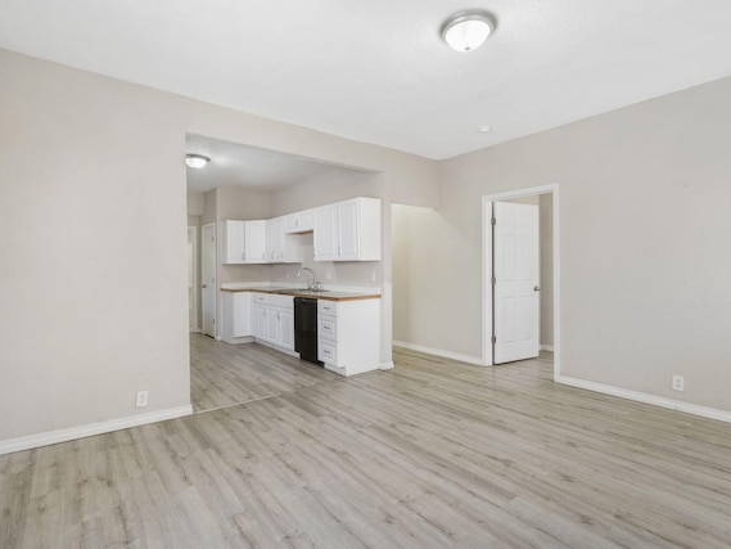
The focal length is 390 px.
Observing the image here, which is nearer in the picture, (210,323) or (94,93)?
(94,93)

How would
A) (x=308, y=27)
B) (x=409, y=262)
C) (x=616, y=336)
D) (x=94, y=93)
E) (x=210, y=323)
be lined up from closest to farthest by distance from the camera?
1. (x=308, y=27)
2. (x=94, y=93)
3. (x=616, y=336)
4. (x=409, y=262)
5. (x=210, y=323)

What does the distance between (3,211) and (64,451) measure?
170 centimetres

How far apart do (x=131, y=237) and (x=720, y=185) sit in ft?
15.6

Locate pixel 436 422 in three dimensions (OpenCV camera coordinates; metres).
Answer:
(0.58, 1.20, 3.18)

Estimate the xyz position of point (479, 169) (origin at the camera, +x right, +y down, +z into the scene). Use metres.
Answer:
(1.46, -1.35, 4.97)

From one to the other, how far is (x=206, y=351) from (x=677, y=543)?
5635mm

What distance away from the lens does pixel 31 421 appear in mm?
2725

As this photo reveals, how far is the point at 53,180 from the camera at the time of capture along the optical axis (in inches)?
111

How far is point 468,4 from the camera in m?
2.24

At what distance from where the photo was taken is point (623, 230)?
3723 millimetres

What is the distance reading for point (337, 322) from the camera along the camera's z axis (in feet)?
14.9

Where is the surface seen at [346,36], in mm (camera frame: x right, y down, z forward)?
(-126, -1546, 2529)

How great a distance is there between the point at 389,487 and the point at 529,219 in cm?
424

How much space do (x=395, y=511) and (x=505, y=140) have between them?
413cm

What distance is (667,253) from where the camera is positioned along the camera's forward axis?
3450 mm

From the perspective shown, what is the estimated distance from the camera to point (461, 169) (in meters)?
5.21

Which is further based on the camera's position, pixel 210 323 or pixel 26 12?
pixel 210 323

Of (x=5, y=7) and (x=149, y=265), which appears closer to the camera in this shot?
(x=5, y=7)

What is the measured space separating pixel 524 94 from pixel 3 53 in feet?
12.9

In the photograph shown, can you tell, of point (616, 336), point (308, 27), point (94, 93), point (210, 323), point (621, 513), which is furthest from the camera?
point (210, 323)

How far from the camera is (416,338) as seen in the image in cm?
591

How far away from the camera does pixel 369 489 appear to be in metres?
2.22
